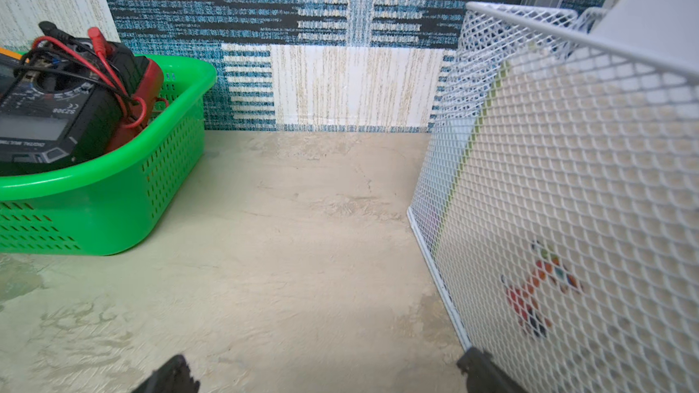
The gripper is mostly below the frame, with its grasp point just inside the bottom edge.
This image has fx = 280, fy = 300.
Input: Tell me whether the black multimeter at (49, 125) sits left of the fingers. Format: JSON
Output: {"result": true}
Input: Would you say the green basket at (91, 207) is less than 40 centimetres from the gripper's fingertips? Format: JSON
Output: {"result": true}
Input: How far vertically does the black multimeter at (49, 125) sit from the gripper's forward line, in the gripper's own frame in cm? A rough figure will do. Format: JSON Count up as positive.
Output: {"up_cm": 5}
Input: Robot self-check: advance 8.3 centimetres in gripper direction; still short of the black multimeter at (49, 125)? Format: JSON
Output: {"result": true}
